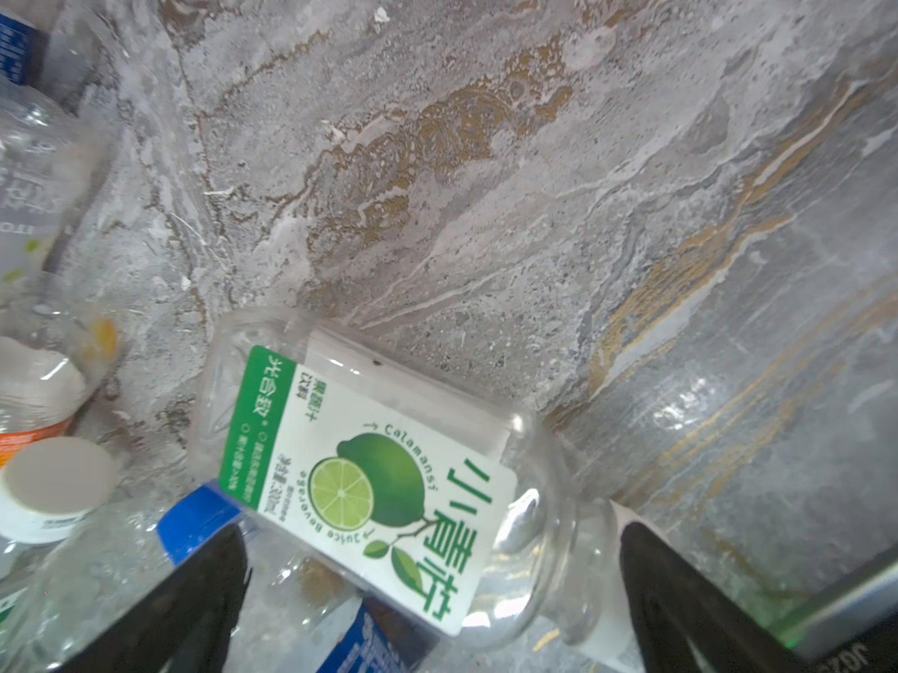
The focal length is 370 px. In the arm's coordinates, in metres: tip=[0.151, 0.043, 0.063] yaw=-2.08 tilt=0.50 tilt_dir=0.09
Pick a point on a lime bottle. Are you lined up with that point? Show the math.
Lime bottle: at (415, 480)
Spot straight below the gripper: (439, 517)
Error right in the image ≈ -0.008 m
Error up in the image ≈ 0.010 m
Image right, in the arm's axes = (cos(yaw), sin(yaw)) = (cos(-2.08), sin(-2.08)) = (-0.487, -0.873)
Image up, in the arm's axes = (-sin(yaw), cos(yaw)) = (0.873, -0.487)
Move = error right × image right + error up × image up = -0.008 × (-0.487, -0.873) + 0.010 × (0.873, -0.487) = (0.013, 0.002) m
Target = tip + move = (0.151, 0.043) + (0.013, 0.002) = (0.164, 0.045) m
Length of the move = √(0.013² + 0.002²) = 0.013 m
Lined up (within 0.02 m)? 0.013 < 0.02, so yes
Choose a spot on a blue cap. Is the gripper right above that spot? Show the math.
Blue cap: at (205, 510)
Spot straight below the gripper: (439, 517)
Error right in the image ≈ -0.090 m
Error up in the image ≈ -0.013 m
Image right, in the arm's axes = (cos(yaw), sin(yaw)) = (cos(-2.08), sin(-2.08)) = (-0.487, -0.873)
Image up, in the arm's axes = (-sin(yaw), cos(yaw)) = (0.873, -0.487)
Move = error right × image right + error up × image up = -0.090 × (-0.487, -0.873) + (-0.013) × (0.873, -0.487) = (0.032, 0.085) m
Target = tip + move = (0.151, 0.043) + (0.032, 0.085) = (0.183, 0.128) m
Length of the move = √(0.032² + 0.085²) = 0.091 m
Lined up (within 0.02 m)? 0.091 ≥ 0.02, so no
